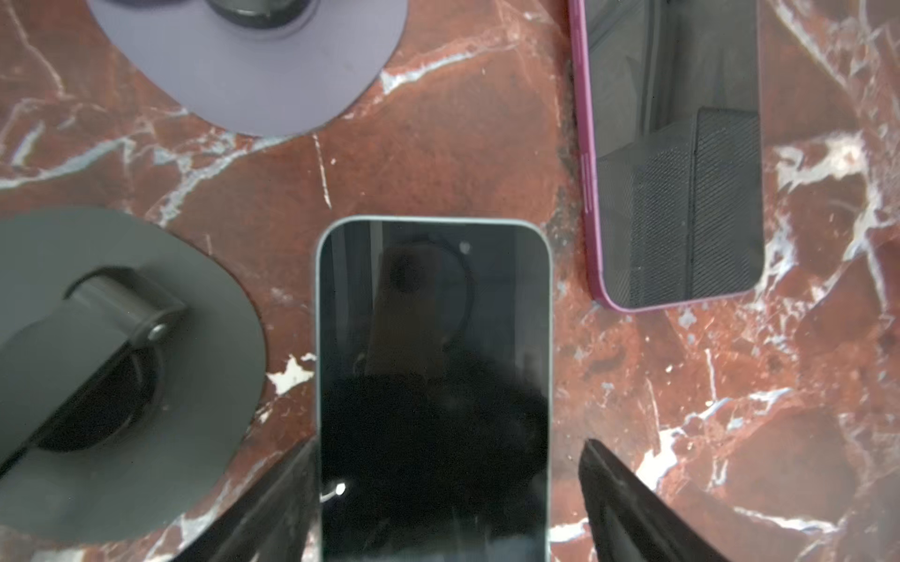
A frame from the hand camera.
1. Which horizontal and vertical shift centers the end effector on the black stand at (122, 364)? Measure in cm.
8.3 left; 3.4 up
2. Which horizontal and vertical shift centers the end effector on the pale-edged phone at (434, 389)? Measure in cm.
0.4 left; 1.7 up
3. How far ahead along the tool axis is the pale-edged phone at (434, 389) from the TCP? Measure in cm.
0.9
